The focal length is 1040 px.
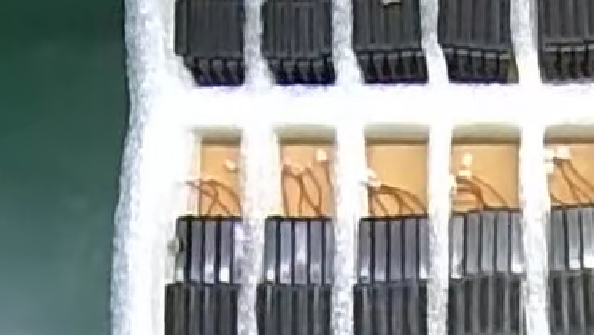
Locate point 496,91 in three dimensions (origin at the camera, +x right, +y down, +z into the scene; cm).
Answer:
(5.4, -2.1, 27.8)

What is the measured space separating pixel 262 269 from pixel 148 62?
66 mm

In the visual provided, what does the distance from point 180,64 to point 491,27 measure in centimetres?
8.7

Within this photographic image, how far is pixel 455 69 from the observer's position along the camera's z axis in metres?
0.281

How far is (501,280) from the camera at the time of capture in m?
0.263

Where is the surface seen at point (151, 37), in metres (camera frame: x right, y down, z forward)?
(-0.039, -0.036, 0.293)

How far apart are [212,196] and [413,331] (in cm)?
7.0

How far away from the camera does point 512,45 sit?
279mm

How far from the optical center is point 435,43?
0.283 metres

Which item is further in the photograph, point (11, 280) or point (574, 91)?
point (11, 280)

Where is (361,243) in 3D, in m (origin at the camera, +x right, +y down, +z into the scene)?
(0.017, 0.020, 0.273)

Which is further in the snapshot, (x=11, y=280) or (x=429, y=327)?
(x=11, y=280)

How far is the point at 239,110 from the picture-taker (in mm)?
285

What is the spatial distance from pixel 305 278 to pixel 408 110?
2.10 inches

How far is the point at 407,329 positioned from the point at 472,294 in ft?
0.062

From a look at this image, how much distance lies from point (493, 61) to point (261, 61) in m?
0.063

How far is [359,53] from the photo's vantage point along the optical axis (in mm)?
286

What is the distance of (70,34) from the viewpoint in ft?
1.206

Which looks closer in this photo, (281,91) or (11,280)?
(281,91)

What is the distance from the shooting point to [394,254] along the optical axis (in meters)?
0.271

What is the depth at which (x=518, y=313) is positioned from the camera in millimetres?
260
